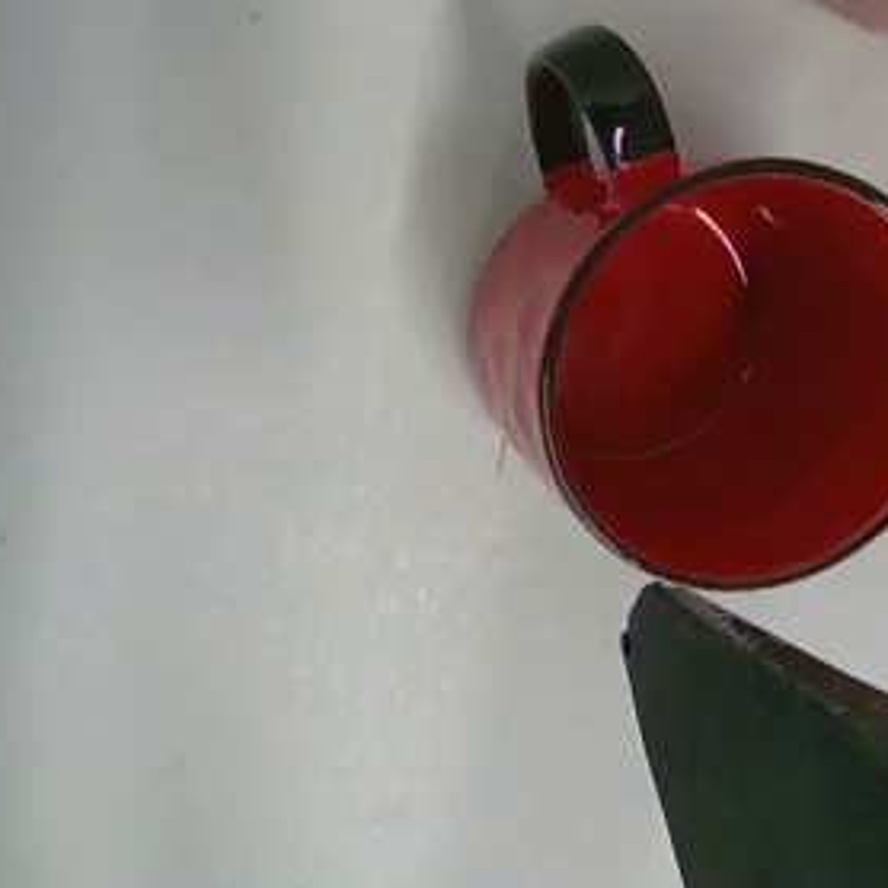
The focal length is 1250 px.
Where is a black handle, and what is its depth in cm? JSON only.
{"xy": [592, 84], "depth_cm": 24.3}
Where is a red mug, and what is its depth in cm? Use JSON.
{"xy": [720, 349], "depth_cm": 32.5}
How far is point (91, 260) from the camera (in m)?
0.32
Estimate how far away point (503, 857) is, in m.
0.37
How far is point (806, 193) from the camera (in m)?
0.25
